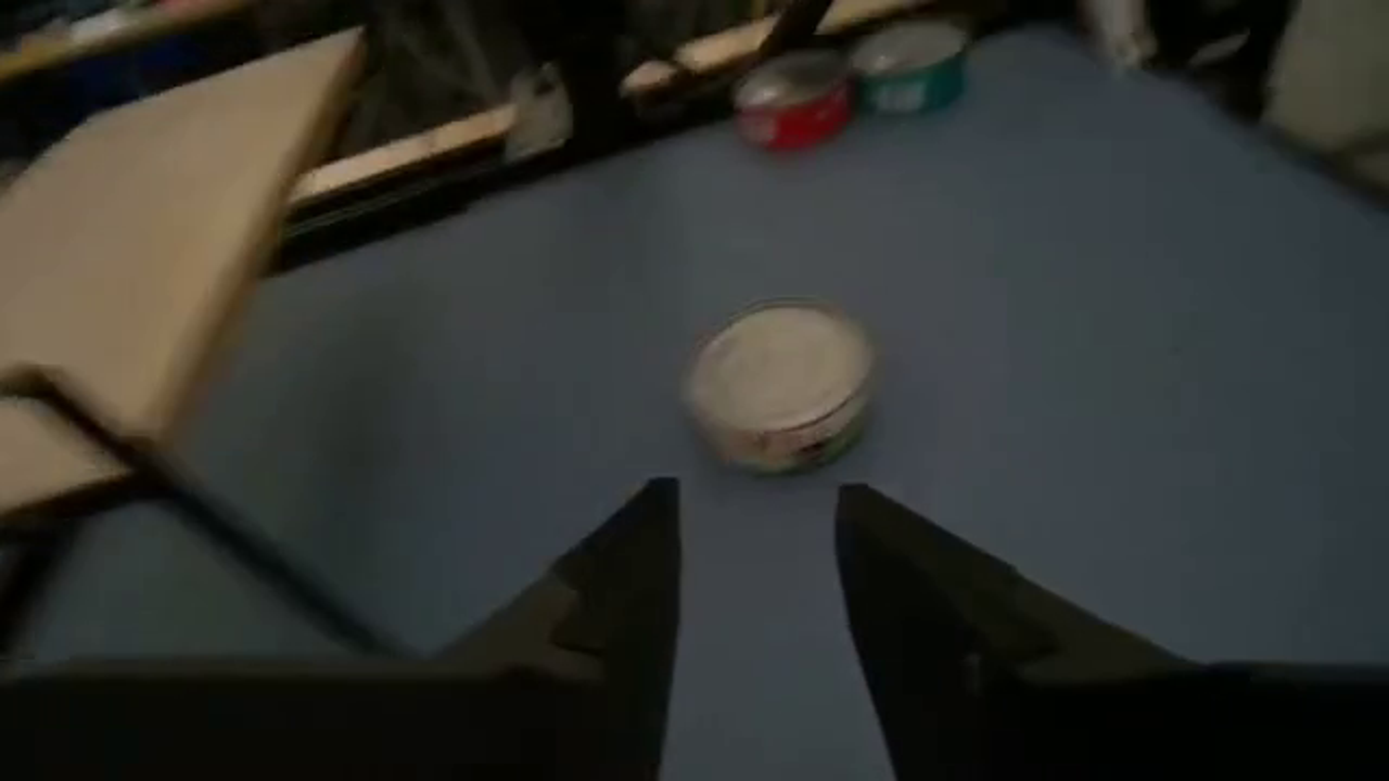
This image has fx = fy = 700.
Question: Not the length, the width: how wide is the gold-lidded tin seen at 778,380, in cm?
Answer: About 8.4 centimetres.

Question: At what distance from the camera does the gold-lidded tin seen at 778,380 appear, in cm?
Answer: About 32.1 centimetres.

